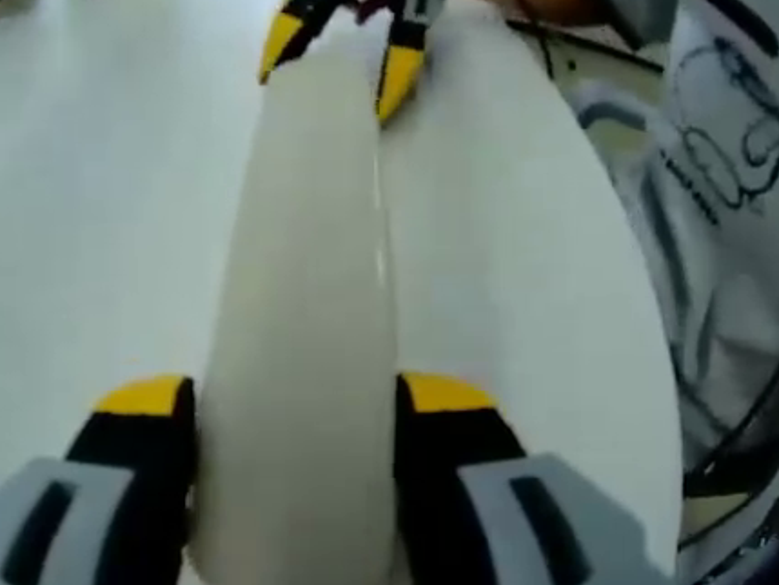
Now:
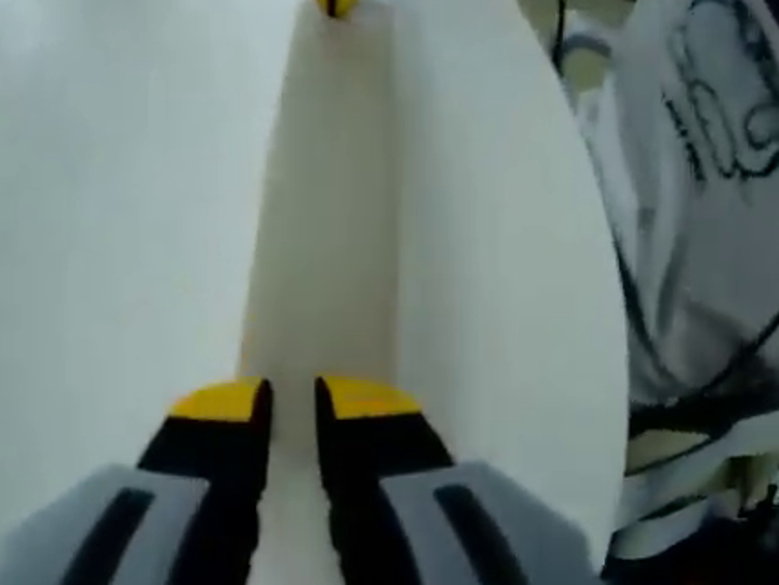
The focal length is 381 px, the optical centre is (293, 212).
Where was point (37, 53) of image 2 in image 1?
[48, 109]
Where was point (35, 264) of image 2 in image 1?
[18, 327]
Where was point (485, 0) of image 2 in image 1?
[508, 70]
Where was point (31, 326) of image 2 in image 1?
[7, 392]
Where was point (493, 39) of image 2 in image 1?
[518, 107]
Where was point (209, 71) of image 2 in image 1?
[223, 140]
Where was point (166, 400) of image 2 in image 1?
hidden
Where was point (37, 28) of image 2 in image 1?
[51, 84]
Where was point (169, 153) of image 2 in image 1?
[173, 224]
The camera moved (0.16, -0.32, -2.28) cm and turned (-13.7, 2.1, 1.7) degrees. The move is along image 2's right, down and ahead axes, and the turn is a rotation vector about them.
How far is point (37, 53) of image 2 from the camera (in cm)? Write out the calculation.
Same point in image 1: (48, 109)
Lens distortion: too large to triangulate
Estimated depth ~ 25.9 cm
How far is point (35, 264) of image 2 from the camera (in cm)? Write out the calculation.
Same point in image 1: (18, 327)
Lens distortion: too large to triangulate
Estimated depth ~ 17.6 cm
